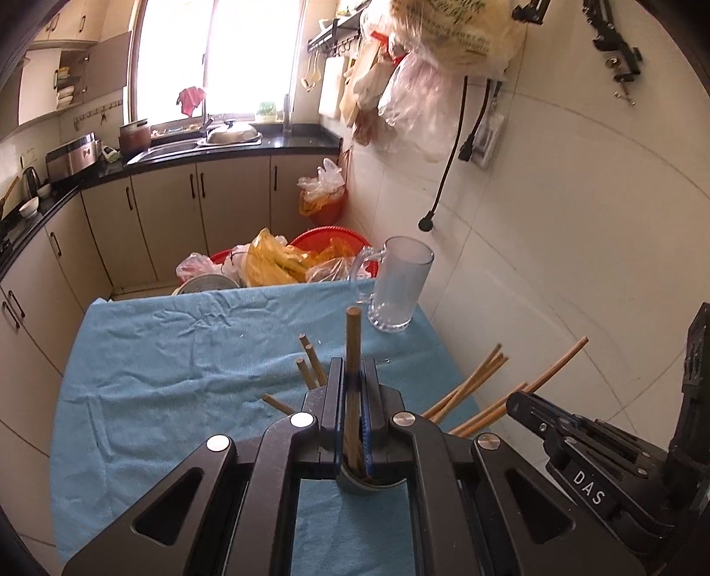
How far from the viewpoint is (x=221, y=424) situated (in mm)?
302

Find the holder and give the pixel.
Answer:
[368,483]

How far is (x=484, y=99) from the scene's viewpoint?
14.79 inches

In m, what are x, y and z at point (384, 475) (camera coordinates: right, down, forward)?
(0.009, 0.051, 0.065)

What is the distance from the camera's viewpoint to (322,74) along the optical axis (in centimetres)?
120.9

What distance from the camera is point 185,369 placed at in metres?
0.348

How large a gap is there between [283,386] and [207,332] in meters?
0.165

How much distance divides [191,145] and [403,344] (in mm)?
1456

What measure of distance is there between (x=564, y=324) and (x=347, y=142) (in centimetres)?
114.8

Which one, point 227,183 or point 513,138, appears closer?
point 513,138

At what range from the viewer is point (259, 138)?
1.211 metres

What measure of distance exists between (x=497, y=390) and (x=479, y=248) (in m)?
0.294

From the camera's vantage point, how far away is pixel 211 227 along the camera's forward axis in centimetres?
127.0

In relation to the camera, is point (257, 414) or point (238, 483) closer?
point (238, 483)

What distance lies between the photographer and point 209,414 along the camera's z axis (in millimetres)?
308

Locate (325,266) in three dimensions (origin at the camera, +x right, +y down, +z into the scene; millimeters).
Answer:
(-85, -87, 839)

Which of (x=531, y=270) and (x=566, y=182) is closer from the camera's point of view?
(x=566, y=182)

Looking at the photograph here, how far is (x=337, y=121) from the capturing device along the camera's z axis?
4.003ft
